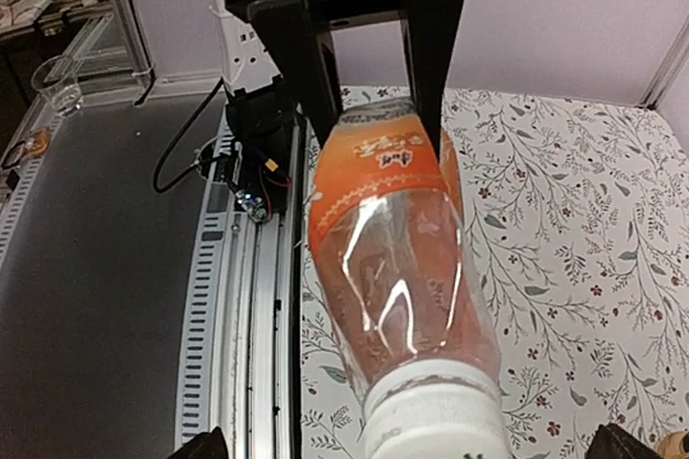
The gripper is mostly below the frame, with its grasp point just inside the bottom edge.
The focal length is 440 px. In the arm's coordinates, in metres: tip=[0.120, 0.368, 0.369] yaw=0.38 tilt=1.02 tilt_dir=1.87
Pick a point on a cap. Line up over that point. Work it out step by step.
Cap: pixel (435, 436)
Spot straight below the gripper: (407, 457)
Offset right in the picture ≈ 0.002 m
Offset up in the picture ≈ 0.002 m
Picture right, in the arm's axes = (cos(yaw), sin(yaw)) = (cos(0.38), sin(0.38)) = (0.929, 0.371)
Picture up, in the arm's axes = (-sin(yaw), cos(yaw)) = (-0.371, 0.929)
Move = offset right · picture right + offset up · picture up = 0.002 · (0.929, 0.371) + 0.002 · (-0.371, 0.929) = (0.001, 0.003) m
Goal = tip + move = (0.120, 0.368) + (0.001, 0.003) = (0.121, 0.371) m
Distance to move = √(0.001² + 0.003²) = 0.003 m
Already lined up (within 0.02 m)? 0.003 < 0.02, so yes
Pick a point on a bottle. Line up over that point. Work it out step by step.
Bottle: pixel (413, 327)
Spot straight below the gripper: (407, 457)
Offset right in the picture ≈ 0.000 m
Offset up in the picture ≈ 0.028 m
Picture right, in the arm's axes = (cos(yaw), sin(yaw)) = (cos(0.38), sin(0.38)) = (0.929, 0.371)
Picture up, in the arm's axes = (-sin(yaw), cos(yaw)) = (-0.371, 0.929)
Move = offset right · picture right + offset up · picture up = 0.000 · (0.929, 0.371) + 0.028 · (-0.371, 0.929) = (-0.010, 0.026) m
Goal = tip + move = (0.120, 0.368) + (-0.010, 0.026) = (0.110, 0.394) m
Distance to move = √((-0.010)² + 0.026²) = 0.028 m
Already lined up (within 0.02 m)? 0.028 ≥ 0.02, so no
